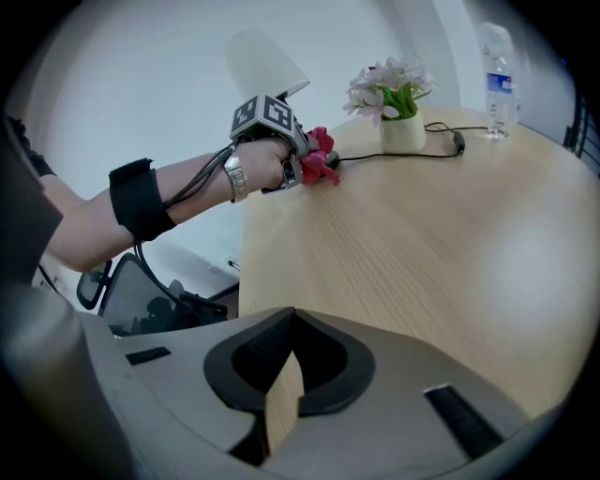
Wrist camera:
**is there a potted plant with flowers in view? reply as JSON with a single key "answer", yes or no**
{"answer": "yes"}

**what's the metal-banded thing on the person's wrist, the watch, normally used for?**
A watch is normally used for telling the time.

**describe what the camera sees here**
A person's arm with a wrist-mounted device and a black strap reaches over a light wood table holding a red item, with a flower pot, a lamp and a plastic bottle nearby and a gripper at the bottom of the view.

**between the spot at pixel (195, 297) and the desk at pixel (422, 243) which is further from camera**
the spot at pixel (195, 297)

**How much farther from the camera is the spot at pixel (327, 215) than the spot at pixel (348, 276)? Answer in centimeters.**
8.5 centimetres

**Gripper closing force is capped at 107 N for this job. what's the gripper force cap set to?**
The gripper closing force is capped at 107 N.

